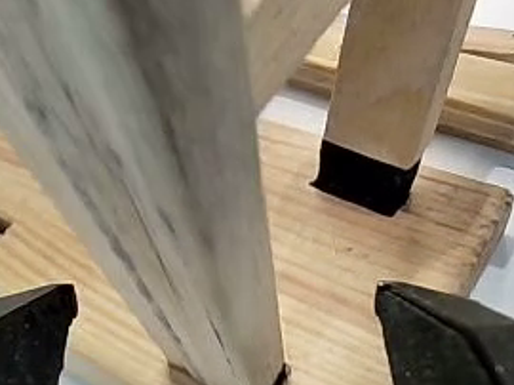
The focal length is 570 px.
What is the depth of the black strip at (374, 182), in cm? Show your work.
True span ≈ 3.4 cm
Opposite edges: (321, 169), (410, 191)
Span in pixels = √((410 − 321)² + (191 − 169)²) = 92 px
Distance = focal length × true span / span in pixels = 570 × 3.4 / 92 = 21.1 cm
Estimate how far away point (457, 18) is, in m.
0.168
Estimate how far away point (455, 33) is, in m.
0.173
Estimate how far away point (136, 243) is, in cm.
10.7
